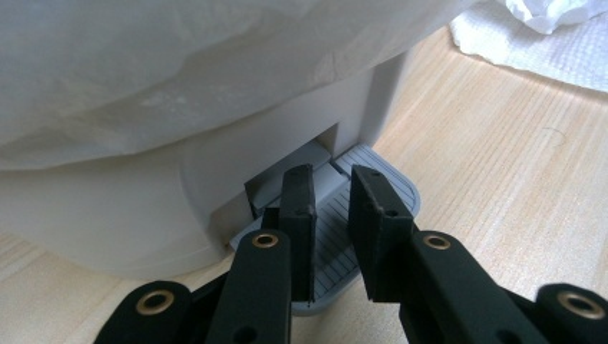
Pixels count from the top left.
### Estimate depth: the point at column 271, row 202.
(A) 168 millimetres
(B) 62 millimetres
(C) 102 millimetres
C

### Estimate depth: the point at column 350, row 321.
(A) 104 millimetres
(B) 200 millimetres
A

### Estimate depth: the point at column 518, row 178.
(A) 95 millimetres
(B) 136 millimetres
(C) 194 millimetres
B

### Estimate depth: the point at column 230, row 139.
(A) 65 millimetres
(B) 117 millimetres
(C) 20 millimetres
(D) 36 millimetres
A

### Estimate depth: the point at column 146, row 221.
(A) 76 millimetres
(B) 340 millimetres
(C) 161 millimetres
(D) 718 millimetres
A

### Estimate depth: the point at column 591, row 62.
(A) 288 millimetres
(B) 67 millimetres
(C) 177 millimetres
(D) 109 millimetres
C

